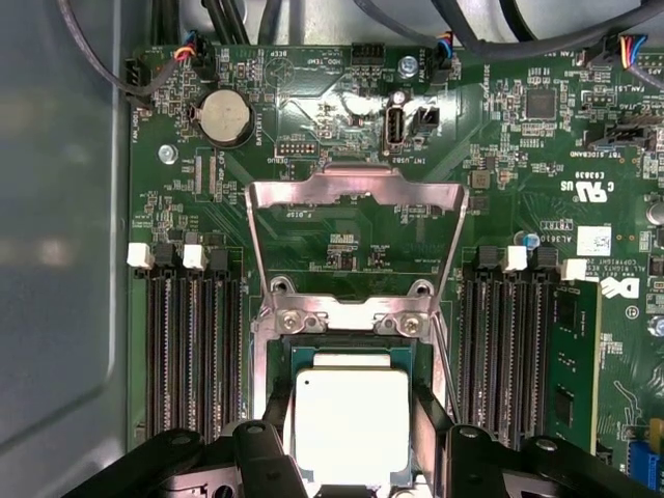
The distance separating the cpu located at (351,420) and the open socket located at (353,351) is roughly 2.6cm.
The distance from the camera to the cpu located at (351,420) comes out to 15.4cm.
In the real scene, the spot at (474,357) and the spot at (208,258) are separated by 11.1cm, point to point.
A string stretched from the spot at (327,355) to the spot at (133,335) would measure 8.0cm.
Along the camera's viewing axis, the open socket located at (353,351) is 15.7cm out.
